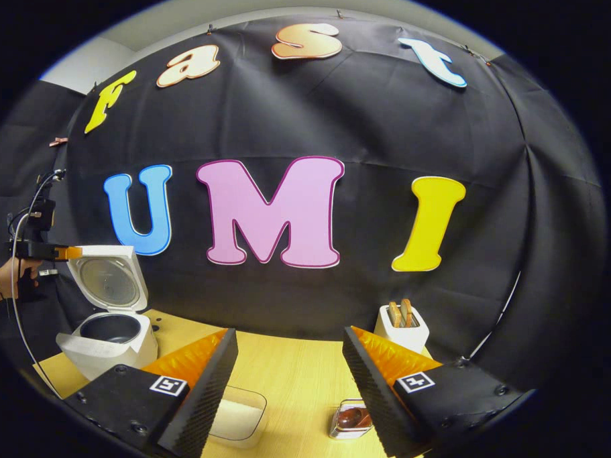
camera to the light wooden table at 294,381 distance pls
No need to be exact. Reply in plain English. -> I'd say 17 inches.
What's the straight distance from the light wooden table at 294,381 over to the surface at 134,371? No need to be exact. Reply in plain English. -> Just about 22 inches.
What's the range from the camera to the surface at 306,167? No need to be exact. Reply in plain English. -> 19 inches.
What distance separates the little white toaster at 402,334 from the surface at 304,132? No need to be exact. Reply in plain English. -> Straight line: 24 inches.
